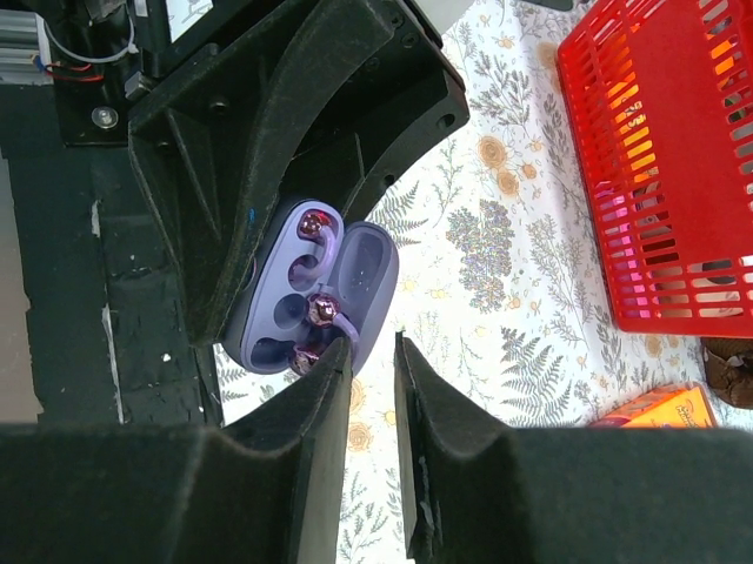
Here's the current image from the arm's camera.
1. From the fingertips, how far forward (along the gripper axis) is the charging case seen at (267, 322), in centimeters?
0.8 centimeters
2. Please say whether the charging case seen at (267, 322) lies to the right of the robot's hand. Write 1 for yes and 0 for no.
0
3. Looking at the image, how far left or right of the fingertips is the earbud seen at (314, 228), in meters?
0.020 meters left
